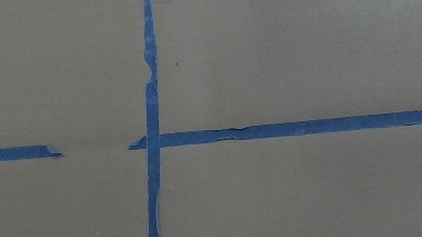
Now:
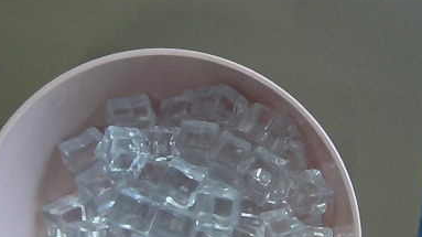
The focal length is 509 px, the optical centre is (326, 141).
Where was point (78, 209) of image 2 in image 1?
out of view
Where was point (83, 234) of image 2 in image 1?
out of view
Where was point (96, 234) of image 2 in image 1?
out of view
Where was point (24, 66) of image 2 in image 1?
out of view
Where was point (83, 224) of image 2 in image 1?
out of view
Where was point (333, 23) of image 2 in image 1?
out of view
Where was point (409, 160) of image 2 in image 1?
out of view
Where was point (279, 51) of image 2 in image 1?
out of view
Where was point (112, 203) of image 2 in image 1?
out of view
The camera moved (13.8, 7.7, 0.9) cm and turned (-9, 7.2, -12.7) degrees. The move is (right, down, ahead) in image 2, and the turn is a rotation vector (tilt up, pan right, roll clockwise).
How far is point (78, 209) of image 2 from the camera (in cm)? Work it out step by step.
In image 1: out of view, so can't triangulate
Depth: about 30.3 cm
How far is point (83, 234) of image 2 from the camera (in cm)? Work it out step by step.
In image 1: out of view, so can't triangulate
Depth: about 29.7 cm
